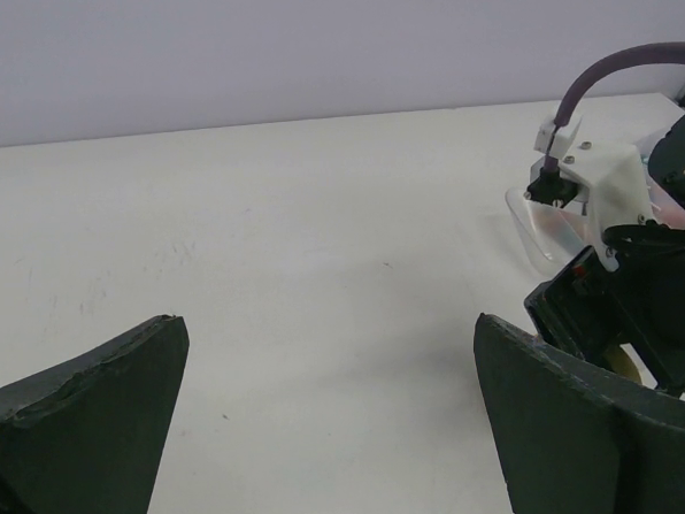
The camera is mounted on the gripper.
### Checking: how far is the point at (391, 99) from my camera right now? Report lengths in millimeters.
Around 726 mm.

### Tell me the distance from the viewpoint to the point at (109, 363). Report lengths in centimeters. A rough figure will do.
10 cm or so.

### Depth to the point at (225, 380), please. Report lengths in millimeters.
441 mm or so.

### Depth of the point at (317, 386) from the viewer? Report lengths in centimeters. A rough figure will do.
44 cm from the camera.

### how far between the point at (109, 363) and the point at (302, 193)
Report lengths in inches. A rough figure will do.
About 21 in apart.

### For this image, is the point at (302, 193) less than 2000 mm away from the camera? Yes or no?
yes

